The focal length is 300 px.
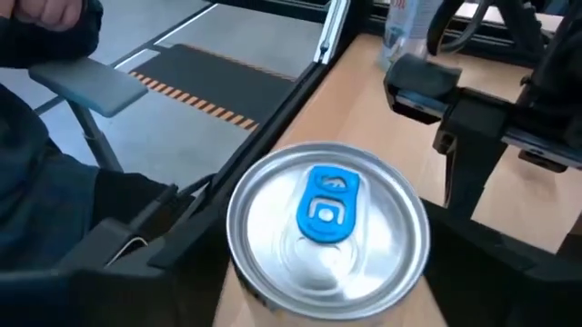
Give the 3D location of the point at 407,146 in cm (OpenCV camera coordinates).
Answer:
(11.2, -1.6, 28.1)

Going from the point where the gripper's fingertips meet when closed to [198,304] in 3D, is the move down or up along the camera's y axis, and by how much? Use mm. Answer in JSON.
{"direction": "down", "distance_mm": 18}

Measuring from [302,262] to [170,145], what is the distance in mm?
1395

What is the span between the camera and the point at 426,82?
149 millimetres

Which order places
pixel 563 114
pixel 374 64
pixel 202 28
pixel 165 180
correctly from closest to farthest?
1. pixel 563 114
2. pixel 374 64
3. pixel 165 180
4. pixel 202 28

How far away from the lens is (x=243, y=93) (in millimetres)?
1609

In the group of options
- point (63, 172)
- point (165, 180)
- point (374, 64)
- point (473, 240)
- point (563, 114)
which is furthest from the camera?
point (165, 180)

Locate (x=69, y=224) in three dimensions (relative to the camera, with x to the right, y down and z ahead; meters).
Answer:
(-0.295, 0.082, 0.393)

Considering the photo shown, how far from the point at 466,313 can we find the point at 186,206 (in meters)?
0.19

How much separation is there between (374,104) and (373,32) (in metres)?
0.17

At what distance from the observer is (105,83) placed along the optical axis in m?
0.52

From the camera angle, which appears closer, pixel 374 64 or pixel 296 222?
pixel 296 222

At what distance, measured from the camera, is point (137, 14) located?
2321mm

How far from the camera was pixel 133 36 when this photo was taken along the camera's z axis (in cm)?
207.1

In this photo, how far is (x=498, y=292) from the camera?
2.53 inches

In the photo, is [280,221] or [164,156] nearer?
[280,221]

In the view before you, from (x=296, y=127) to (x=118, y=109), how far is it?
35.1 cm

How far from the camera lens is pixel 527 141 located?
0.14 m

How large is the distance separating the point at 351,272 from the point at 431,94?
10.9 cm

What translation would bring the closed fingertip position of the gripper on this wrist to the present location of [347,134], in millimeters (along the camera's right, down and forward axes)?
(47, -47, 184)

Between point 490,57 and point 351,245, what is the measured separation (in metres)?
0.42

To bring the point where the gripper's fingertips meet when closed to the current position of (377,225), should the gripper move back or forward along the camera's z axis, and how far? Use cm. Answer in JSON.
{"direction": "back", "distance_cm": 2.2}

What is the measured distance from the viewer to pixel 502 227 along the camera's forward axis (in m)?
0.22

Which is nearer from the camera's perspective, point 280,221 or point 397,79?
point 280,221

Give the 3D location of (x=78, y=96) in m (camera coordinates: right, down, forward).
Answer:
(-0.363, -0.115, 0.504)

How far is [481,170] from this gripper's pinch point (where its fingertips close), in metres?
0.10

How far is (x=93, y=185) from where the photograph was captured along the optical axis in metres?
0.44
